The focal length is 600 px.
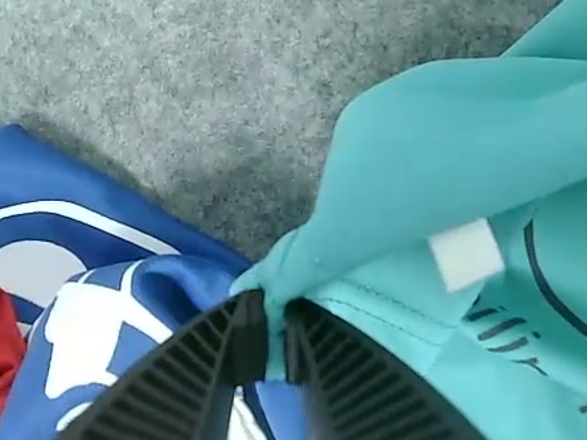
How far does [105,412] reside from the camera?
0.092 metres

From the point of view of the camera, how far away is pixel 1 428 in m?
0.153

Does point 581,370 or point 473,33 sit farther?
point 473,33

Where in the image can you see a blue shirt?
[83, 270]

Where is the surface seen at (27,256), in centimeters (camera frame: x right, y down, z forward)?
(-9.3, 1.3, 21.1)

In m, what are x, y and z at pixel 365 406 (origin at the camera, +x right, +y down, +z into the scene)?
(0.011, 0.029, 0.095)

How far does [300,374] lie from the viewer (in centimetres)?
11.6

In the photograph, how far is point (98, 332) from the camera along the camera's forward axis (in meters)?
0.150

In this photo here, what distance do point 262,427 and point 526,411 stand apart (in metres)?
0.080

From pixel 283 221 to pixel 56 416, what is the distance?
0.305 ft

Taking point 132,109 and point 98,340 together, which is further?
point 132,109

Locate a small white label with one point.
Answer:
(464, 255)

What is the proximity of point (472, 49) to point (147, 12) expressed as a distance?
11.7 cm

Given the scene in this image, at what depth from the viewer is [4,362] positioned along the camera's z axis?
0.163 m

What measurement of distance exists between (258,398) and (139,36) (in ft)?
0.445

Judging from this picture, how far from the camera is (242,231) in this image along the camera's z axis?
212mm

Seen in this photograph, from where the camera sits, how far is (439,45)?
0.191m

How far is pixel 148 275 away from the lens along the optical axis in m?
0.153

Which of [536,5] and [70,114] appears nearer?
[536,5]
